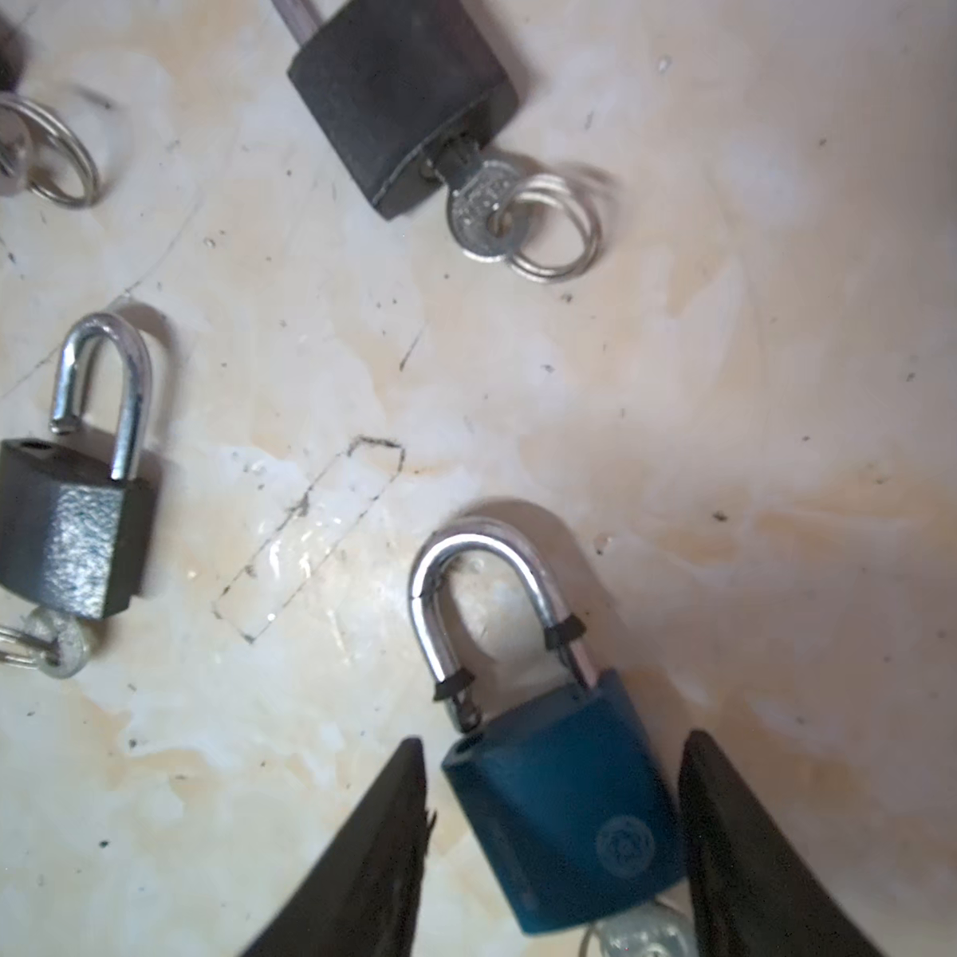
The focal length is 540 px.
**For the shackle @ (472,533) and the black padlock @ (73,506), which is farther from the gripper's fingertips?**
the black padlock

**Left or right: which way does the black padlock @ (73,506) travel to reach the blue padlock @ (552,772) in this shot?**
right

